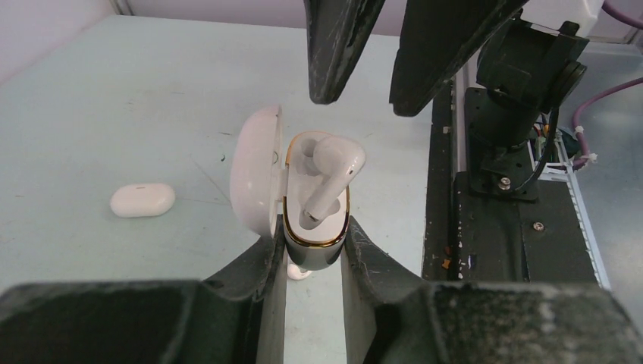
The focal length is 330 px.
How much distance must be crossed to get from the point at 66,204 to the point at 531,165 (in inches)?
21.21

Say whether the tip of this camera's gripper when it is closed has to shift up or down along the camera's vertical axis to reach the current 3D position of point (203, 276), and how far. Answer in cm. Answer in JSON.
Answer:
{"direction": "down", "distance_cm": 7.2}

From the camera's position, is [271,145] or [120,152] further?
[120,152]

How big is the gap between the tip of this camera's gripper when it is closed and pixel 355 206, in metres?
0.212

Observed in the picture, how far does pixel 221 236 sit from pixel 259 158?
0.262 meters

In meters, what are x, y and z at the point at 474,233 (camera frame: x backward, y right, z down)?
(-0.328, 0.152, 0.051)

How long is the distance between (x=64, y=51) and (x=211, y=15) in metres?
0.290

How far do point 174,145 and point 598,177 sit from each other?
20.39 inches

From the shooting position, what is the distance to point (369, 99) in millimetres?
483

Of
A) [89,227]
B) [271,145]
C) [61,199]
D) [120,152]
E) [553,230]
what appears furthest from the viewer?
[120,152]

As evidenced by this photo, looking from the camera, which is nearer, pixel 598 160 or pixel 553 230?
pixel 553 230

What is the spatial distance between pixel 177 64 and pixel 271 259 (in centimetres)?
58.5

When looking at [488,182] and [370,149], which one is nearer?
[488,182]

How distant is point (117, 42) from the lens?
637 mm

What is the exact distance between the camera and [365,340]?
0.220ft

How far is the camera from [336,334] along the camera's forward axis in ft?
0.896

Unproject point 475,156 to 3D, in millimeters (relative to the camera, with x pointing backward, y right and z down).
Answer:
(-384, 180, -31)

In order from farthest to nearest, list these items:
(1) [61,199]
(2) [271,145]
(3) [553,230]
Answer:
1. (1) [61,199]
2. (3) [553,230]
3. (2) [271,145]

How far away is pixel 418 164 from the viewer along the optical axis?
0.396 metres

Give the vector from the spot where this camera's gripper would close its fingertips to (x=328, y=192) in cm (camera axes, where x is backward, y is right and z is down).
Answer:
(4.1, 0.4, -1.5)

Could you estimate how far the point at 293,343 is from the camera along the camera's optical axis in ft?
0.884

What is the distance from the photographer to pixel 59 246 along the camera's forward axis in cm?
33.8

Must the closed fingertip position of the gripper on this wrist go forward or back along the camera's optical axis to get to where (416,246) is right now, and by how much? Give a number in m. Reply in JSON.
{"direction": "forward", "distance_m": 0.175}

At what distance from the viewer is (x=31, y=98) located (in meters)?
0.517

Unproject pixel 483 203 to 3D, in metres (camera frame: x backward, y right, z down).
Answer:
(-0.351, 0.172, 0.022)

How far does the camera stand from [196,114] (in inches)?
18.73

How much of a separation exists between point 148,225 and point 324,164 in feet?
1.012
